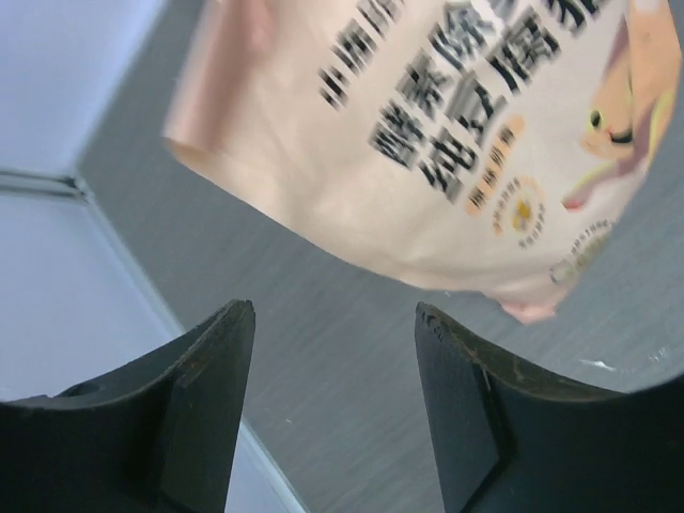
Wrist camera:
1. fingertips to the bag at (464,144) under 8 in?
Yep.
